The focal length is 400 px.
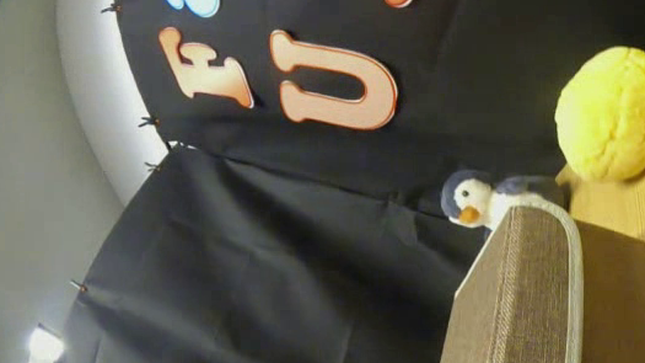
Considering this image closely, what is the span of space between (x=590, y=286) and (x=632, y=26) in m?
0.504

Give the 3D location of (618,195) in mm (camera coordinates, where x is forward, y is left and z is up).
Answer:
(391, -352, -10)

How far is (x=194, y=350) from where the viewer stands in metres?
0.950

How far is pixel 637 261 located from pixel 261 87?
0.947 meters

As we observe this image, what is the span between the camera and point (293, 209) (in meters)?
1.218

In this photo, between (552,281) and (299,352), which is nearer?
(552,281)

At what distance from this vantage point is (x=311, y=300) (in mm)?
1010

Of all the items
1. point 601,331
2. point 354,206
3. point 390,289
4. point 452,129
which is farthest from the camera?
point 354,206

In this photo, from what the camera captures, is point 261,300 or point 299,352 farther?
point 261,300

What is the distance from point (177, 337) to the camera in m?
0.981

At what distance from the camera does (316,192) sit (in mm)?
1222

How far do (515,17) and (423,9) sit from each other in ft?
0.509

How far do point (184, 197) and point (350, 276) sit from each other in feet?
2.177

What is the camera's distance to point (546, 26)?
1.732 ft

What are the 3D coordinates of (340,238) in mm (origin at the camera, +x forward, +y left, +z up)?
(1129, -50, -179)

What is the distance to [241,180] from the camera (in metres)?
1.326

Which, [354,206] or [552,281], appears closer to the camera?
[552,281]

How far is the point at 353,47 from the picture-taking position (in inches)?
30.00

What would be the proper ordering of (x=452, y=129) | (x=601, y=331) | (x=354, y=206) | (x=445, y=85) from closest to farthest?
(x=601, y=331), (x=445, y=85), (x=452, y=129), (x=354, y=206)

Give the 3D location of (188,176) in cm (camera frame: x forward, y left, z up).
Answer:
(139.1, 48.9, 3.5)

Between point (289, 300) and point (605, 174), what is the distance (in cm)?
86.1

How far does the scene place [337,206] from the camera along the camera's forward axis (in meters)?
1.179

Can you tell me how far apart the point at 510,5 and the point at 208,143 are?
1111mm
